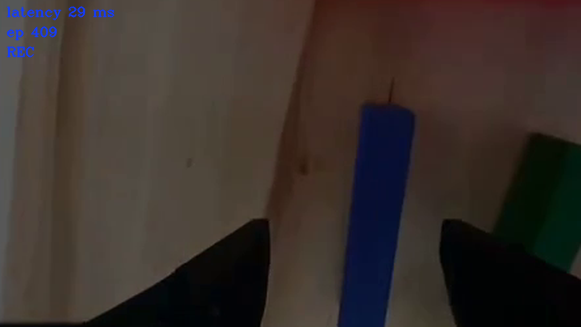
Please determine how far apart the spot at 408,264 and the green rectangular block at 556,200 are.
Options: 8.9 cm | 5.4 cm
5.4 cm
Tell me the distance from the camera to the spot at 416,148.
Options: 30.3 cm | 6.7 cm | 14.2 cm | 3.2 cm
14.2 cm
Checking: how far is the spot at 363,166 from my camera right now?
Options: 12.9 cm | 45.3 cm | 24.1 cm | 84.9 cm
12.9 cm
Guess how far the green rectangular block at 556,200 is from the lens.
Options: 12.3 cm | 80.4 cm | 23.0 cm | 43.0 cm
12.3 cm
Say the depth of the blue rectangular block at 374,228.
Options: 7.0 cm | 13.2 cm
13.2 cm
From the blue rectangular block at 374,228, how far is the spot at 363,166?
2.0 cm.
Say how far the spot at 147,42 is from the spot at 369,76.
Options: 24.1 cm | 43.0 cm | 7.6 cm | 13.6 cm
7.6 cm
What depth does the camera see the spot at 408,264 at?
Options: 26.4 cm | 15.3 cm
15.3 cm
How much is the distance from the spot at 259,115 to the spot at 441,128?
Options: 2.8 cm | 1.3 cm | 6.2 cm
6.2 cm
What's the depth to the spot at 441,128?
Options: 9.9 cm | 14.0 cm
14.0 cm
